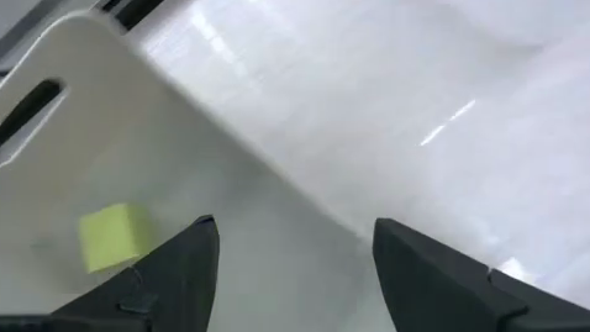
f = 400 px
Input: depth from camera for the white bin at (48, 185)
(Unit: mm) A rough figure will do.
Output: 223mm
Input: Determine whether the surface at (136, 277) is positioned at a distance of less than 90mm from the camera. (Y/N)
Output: Y
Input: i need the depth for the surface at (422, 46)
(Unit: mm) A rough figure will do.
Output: 228mm
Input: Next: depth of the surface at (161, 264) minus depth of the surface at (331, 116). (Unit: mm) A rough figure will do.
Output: -154mm
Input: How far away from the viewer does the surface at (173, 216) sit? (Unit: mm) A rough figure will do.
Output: 235mm
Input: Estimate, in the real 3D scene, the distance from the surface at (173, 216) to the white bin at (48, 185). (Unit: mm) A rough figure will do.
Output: 75mm
